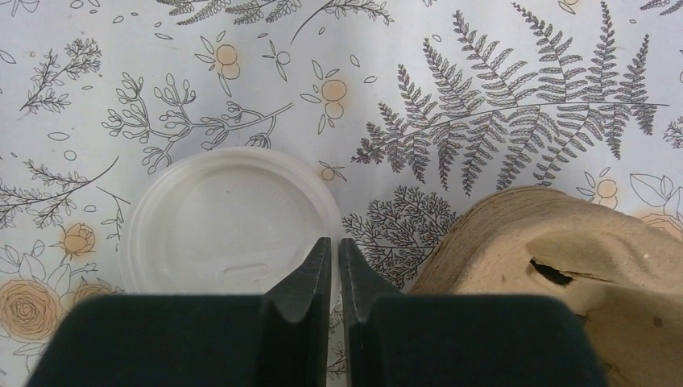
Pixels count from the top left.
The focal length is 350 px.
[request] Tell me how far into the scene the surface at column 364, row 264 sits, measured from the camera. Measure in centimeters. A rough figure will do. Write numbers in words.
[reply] Eleven centimetres
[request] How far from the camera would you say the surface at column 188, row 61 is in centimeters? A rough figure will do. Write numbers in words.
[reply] Eighteen centimetres
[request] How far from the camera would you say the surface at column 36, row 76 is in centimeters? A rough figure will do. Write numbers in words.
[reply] Eighteen centimetres
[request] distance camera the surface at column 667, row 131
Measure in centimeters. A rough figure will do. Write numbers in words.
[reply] Eighteen centimetres
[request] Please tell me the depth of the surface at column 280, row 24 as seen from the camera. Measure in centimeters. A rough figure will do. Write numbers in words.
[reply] Seventeen centimetres
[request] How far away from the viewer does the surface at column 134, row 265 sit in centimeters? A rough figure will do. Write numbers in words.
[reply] Eighteen centimetres
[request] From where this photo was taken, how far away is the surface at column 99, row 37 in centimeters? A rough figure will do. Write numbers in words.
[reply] Eighteen centimetres
